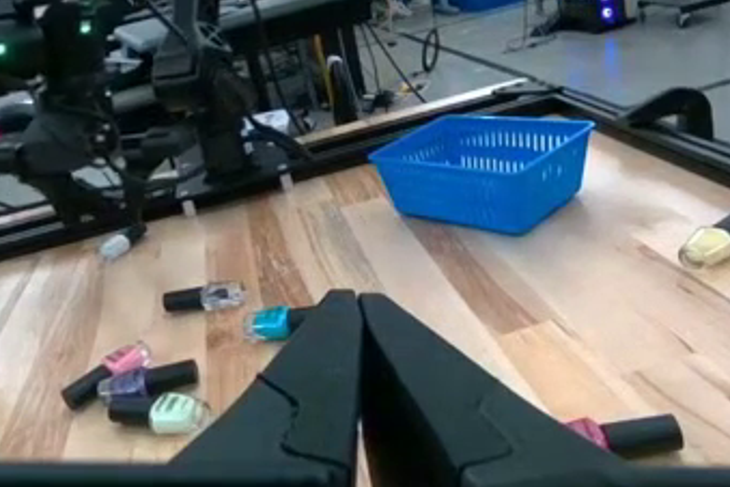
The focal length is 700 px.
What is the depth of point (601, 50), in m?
4.24
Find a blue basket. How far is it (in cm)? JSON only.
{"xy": [485, 173], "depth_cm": 50.4}
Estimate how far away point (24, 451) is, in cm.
41.7
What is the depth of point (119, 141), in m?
0.64
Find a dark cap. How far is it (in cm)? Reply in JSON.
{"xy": [130, 410], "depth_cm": 41.2}
